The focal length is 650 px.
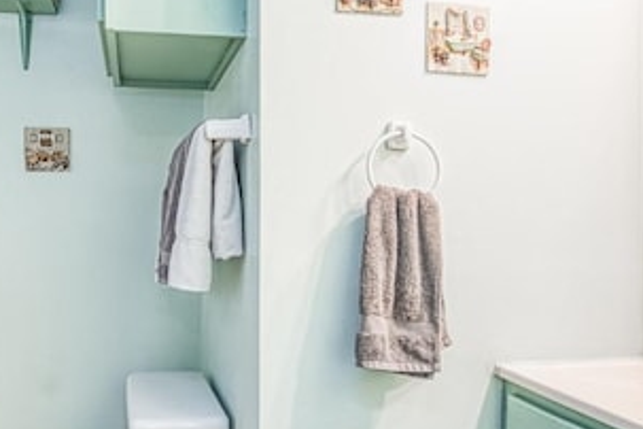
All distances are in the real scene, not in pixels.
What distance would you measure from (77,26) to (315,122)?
3.83 feet

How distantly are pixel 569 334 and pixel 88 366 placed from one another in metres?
1.46

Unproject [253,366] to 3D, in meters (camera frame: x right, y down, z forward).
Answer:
(-0.15, 0.31, 1.35)

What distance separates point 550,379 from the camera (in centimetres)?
136

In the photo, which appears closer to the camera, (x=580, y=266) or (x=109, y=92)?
(x=580, y=266)

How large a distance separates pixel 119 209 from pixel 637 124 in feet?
4.93

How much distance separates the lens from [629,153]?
5.14 feet

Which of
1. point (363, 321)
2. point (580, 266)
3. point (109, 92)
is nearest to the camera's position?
point (363, 321)

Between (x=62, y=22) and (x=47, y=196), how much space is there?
578 mm

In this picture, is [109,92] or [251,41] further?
[109,92]

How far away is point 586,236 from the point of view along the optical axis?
5.05 ft

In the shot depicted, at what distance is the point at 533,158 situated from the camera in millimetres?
1496

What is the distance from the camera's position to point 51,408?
6.78 feet

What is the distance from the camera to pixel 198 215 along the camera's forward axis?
1.47m

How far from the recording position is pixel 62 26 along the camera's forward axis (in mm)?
2063

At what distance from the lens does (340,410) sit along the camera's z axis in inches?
53.6

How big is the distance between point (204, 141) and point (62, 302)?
0.97 meters

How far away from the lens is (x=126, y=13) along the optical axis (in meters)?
1.37

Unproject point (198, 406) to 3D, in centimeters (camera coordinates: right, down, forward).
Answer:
(-33, 51, 172)

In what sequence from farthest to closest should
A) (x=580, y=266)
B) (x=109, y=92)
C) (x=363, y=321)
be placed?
(x=109, y=92)
(x=580, y=266)
(x=363, y=321)

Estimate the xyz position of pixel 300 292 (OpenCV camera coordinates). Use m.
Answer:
(-0.05, 0.16, 1.33)

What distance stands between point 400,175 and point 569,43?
50 cm

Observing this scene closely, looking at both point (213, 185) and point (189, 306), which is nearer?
point (213, 185)
